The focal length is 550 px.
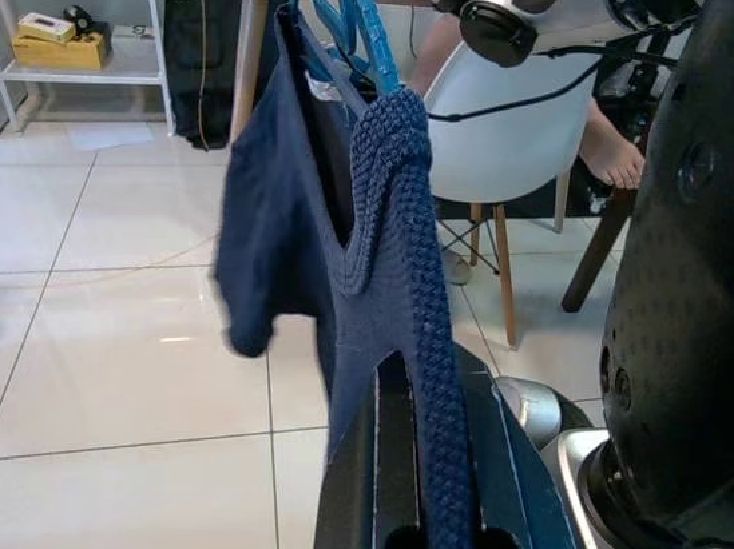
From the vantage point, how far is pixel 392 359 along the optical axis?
0.08 metres

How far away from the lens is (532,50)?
1.409 feet

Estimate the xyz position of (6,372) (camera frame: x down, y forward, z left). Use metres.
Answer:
(0.208, 1.159, 0.768)

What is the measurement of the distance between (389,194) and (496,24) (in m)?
0.39

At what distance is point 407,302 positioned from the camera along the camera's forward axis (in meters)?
0.08

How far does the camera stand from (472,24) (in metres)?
0.42

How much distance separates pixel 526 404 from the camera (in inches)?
18.60

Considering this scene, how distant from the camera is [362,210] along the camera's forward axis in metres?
0.09

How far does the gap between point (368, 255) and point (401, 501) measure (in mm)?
41

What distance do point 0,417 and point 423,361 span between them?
4.183ft

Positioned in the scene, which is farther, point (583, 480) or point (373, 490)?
point (583, 480)

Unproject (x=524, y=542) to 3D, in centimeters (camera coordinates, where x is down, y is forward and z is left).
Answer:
(3.1, 6.1, -1.8)

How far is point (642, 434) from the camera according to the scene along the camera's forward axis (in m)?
0.27

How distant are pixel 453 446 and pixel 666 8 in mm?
383

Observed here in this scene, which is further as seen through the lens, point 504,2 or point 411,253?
point 504,2

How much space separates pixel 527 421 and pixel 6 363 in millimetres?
1161

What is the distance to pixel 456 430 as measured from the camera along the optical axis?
0.07 metres

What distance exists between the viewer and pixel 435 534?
6.3 cm

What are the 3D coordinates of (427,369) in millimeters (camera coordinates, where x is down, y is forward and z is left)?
(13, 73, -8)

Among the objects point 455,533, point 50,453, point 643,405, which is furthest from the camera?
point 50,453

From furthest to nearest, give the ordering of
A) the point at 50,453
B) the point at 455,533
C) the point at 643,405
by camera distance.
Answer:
the point at 50,453, the point at 643,405, the point at 455,533

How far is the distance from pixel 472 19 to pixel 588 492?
0.36m

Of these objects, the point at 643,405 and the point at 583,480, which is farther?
the point at 583,480
